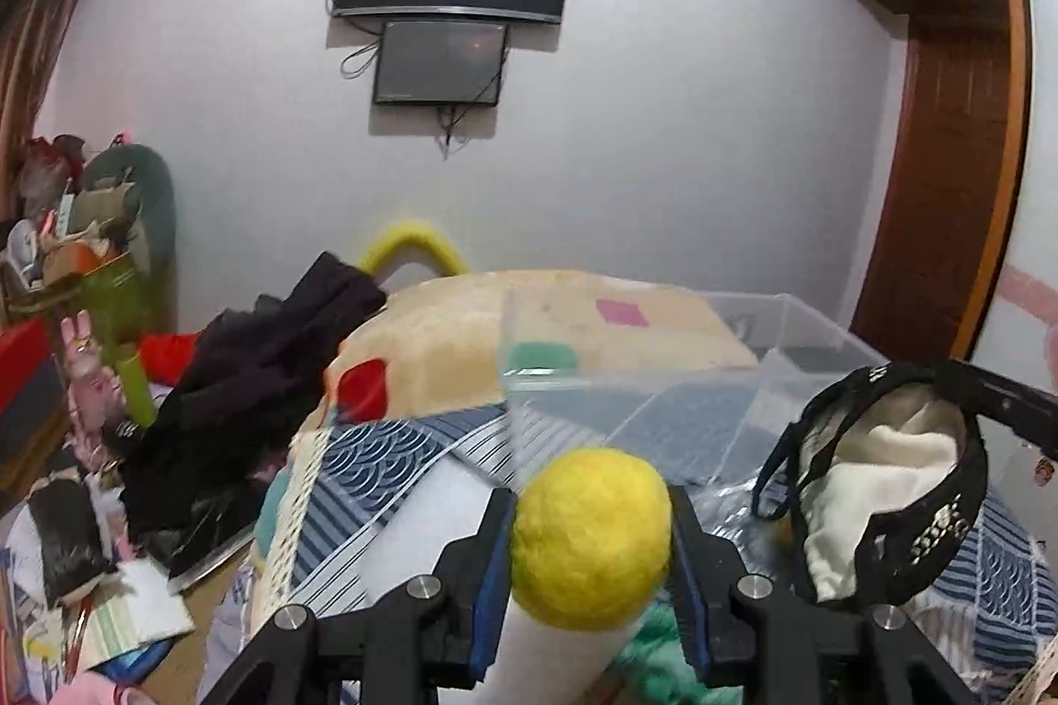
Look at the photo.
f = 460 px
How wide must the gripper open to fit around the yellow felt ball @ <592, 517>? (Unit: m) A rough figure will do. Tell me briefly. From the image, the width of the yellow felt ball @ <592, 517> is estimated at 0.04 m.
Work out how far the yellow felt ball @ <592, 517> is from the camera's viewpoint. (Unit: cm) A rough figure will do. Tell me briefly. The estimated depth of the yellow felt ball @ <592, 517> from the camera is 9 cm.
